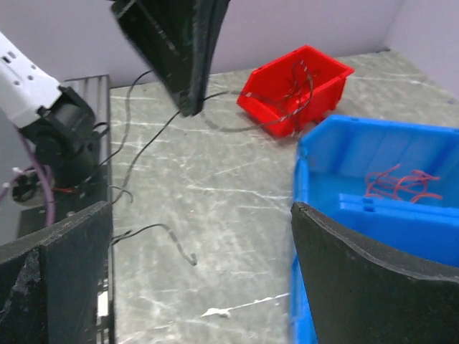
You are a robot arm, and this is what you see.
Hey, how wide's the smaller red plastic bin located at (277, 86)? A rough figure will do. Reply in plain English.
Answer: The smaller red plastic bin located at (277, 86) measures 16 centimeters across.
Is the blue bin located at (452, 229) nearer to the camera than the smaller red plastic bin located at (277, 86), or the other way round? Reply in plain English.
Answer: Between the smaller red plastic bin located at (277, 86) and the blue bin located at (452, 229), the one closer to the camera is the blue bin.
